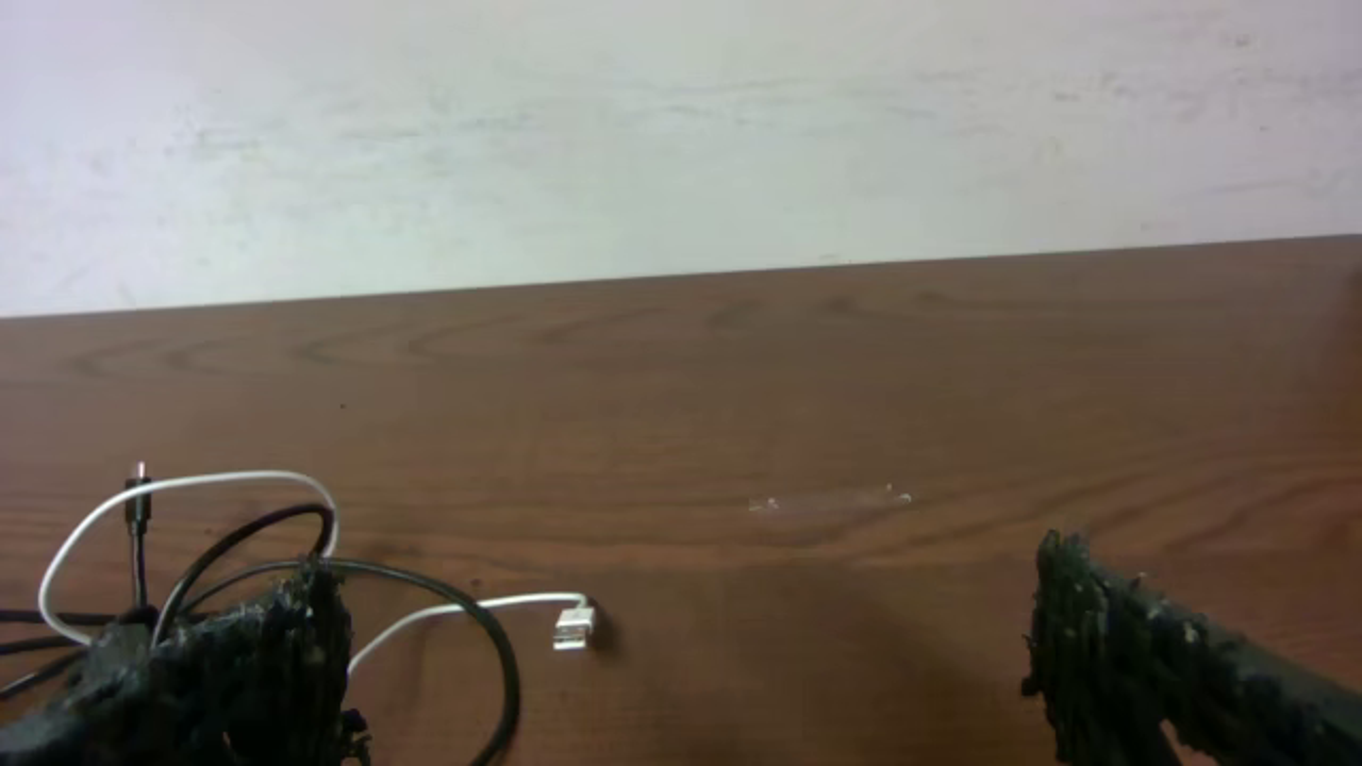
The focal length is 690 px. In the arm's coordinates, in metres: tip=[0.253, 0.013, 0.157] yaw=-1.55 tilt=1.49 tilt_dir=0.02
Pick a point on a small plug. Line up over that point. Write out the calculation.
Small plug: pixel (575, 626)
Going straight down, the gripper lands: below the picture
Offset right in the picture ≈ -0.060 m
Offset up in the picture ≈ 0.144 m
Picture right, in the arm's axes = (cos(yaw), sin(yaw)) = (cos(-1.55), sin(-1.55)) = (0.021, -1.000)
Picture up, in the arm's axes = (-sin(yaw), cos(yaw)) = (1.000, 0.021)
Move = offset right × picture right + offset up × picture up = -0.060 × (0.021, -1.000) + 0.144 × (1.000, 0.021) = (0.143, 0.063) m
Target = tip + move = (0.253, 0.013) + (0.143, 0.063) = (0.396, 0.076) m
Distance to move = √(0.143² + 0.063²) = 0.156 m
Lined up already (within 0.02 m)? 0.156 ≥ 0.02, so no
